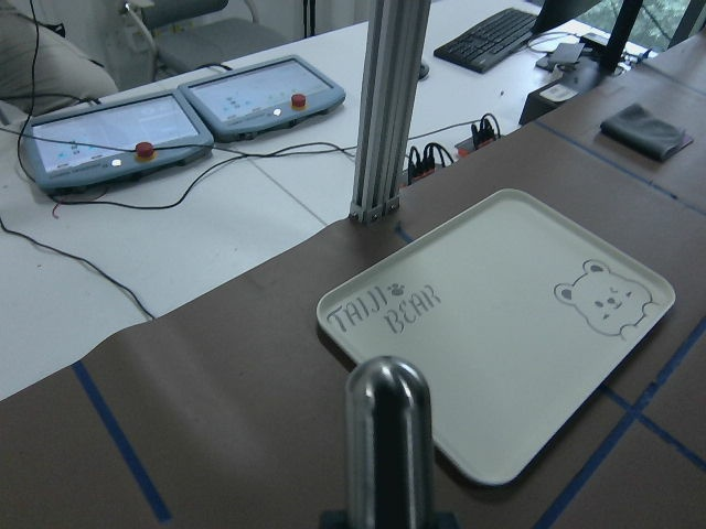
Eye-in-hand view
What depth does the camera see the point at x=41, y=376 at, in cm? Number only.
55.0
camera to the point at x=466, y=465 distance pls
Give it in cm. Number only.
48.1
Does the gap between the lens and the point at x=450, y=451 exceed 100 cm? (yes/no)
no
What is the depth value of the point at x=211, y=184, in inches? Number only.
33.4
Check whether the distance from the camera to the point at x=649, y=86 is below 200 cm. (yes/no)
yes
